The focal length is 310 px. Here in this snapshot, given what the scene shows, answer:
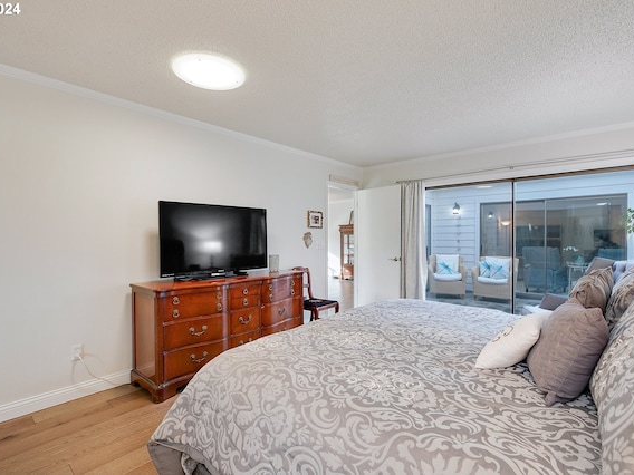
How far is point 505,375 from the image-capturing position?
4.04 ft

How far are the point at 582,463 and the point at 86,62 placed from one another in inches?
125

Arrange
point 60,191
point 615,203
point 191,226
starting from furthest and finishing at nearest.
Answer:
point 615,203, point 191,226, point 60,191

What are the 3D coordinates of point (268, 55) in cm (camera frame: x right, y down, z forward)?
(-31, -119, 205)

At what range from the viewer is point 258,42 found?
1929 mm

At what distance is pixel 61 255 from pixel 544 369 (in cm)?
313

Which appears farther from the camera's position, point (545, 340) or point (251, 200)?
point (251, 200)

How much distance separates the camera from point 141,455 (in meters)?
1.88

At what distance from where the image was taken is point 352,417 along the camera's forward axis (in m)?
0.98

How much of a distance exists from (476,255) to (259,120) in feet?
12.1

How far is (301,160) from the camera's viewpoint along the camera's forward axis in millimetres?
4365

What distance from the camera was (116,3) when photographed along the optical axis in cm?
164

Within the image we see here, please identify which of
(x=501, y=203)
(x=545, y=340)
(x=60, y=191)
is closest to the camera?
(x=545, y=340)

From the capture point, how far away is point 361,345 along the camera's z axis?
5.27ft

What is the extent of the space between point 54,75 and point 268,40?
1.70m

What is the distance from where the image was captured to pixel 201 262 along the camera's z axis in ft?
9.98

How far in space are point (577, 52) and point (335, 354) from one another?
7.84 ft

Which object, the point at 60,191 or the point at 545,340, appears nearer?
the point at 545,340

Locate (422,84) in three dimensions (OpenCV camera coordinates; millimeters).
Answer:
(816, -1181, 2392)

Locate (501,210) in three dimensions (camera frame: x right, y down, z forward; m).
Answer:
(2.60, -0.38, 4.33)

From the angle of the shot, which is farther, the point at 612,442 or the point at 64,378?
the point at 64,378

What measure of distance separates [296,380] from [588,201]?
14.3 ft

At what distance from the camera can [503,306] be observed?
172 inches
